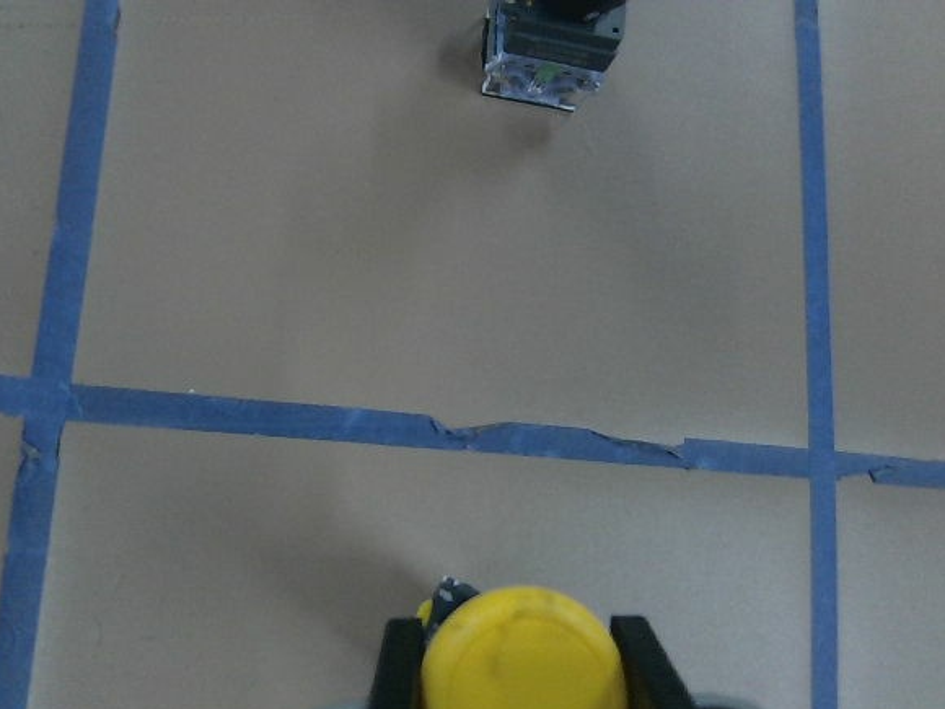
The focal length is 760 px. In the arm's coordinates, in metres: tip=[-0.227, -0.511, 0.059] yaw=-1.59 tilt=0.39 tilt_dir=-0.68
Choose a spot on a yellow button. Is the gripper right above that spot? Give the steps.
Yellow button: at (520, 691)
Going straight down, the gripper lands at: (515, 664)
Error right in the image ≈ -0.006 m
Error up in the image ≈ -0.002 m
Image right, in the arm's axes = (cos(yaw), sin(yaw)) = (cos(-1.59), sin(-1.59)) = (-0.019, -1.000)
Image up, in the arm's axes = (-sin(yaw), cos(yaw)) = (1.000, -0.019)
Move = error right · image right + error up · image up = -0.006 · (-0.019, -1.000) + (-0.002) · (1.000, -0.019) = (-0.002, 0.006) m
New position = tip + move = (-0.227, -0.511) + (-0.002, 0.006) = (-0.229, -0.505) m
Distance to move = √((-0.002)² + 0.006²) = 0.006 m
Lined up (within 0.02 m)? 0.006 < 0.02, so yes
